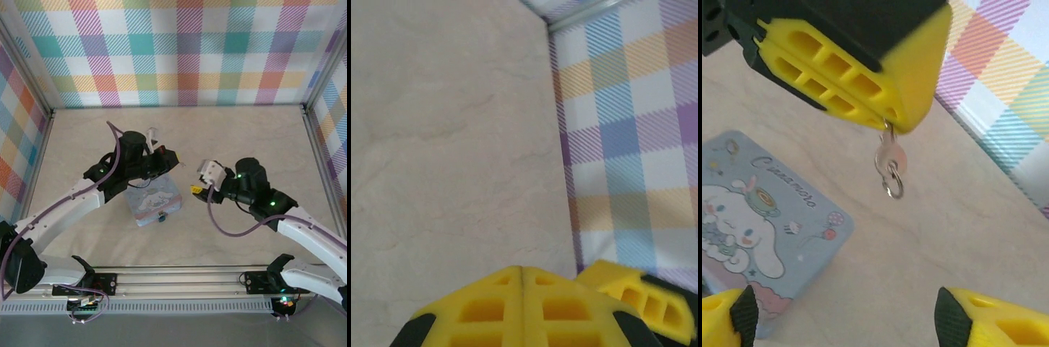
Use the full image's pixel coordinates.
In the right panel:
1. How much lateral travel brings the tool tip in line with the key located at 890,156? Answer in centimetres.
Right by 1.7 centimetres
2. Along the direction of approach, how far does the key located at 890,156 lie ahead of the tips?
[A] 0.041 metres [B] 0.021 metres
[A] 0.041 metres
